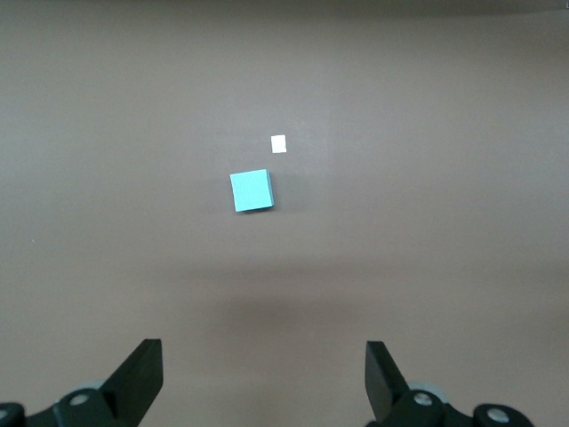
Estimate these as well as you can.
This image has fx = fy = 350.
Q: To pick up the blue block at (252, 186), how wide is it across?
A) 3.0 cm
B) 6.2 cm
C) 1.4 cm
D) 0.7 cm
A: B)
